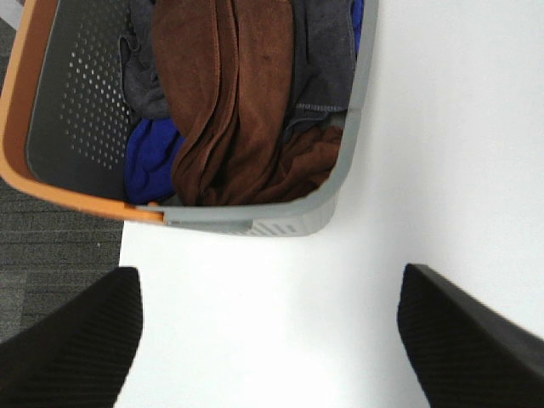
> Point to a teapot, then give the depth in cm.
Teapot not found
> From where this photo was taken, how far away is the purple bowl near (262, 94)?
Not visible
